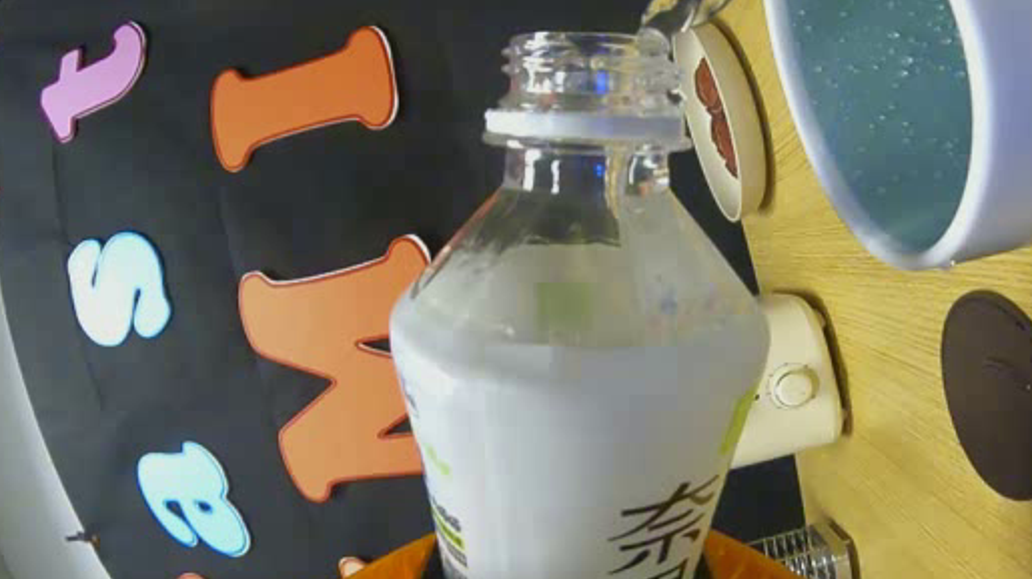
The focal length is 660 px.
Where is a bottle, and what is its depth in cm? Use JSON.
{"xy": [580, 317], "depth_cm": 8.6}
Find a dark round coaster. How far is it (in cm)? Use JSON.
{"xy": [998, 367], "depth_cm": 22.8}
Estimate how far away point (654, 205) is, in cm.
9.7
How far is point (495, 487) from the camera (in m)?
0.091
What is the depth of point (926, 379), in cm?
31.2
